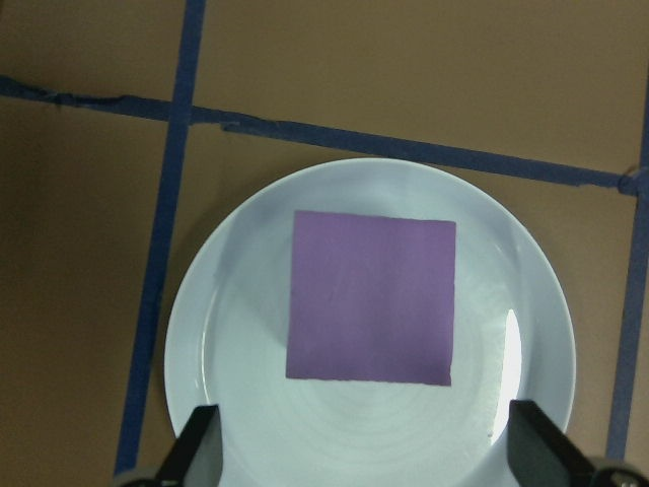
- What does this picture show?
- A flat purple square lies on a round white plate, on a brown surface marked with dark blue tape, with dark gripper fingers at the bottom edge.
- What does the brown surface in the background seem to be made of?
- It looks like cardboard or brown paper.
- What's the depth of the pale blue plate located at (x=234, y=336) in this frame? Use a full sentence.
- Seen from the camera, the pale blue plate located at (x=234, y=336) lies at a depth of 22 centimeters.
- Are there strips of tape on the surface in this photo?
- Yes, there are.
